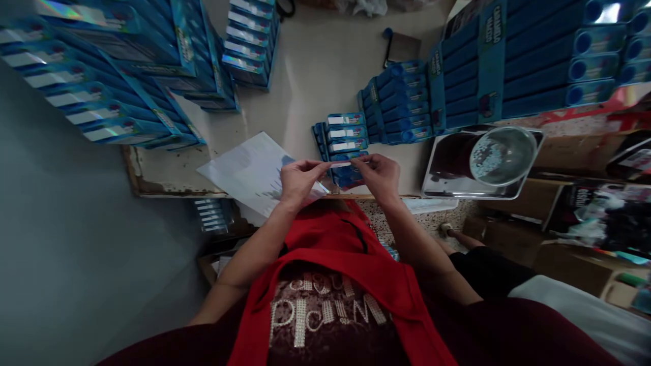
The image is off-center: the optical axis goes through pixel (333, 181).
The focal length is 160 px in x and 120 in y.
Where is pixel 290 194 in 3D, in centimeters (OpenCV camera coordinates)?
(-7.8, 3.2, 28.9)

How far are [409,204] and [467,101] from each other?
1187 millimetres

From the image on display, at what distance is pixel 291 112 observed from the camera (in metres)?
0.483

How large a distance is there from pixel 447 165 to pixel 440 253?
54.3 cm

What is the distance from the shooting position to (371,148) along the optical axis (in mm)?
683

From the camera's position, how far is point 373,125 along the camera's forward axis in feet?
1.569

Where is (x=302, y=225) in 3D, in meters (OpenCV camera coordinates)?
(-0.107, 0.203, 0.549)

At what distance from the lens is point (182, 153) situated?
0.463 metres

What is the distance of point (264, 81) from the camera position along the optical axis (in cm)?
40.2

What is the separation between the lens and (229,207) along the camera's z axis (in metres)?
0.817

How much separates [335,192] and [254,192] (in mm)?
275

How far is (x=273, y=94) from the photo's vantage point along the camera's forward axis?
1.519 ft

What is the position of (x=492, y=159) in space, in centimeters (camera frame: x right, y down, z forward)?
(68.8, -12.5, 69.0)

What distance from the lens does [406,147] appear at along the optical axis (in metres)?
0.625

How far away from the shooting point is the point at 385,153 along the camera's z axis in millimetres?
672
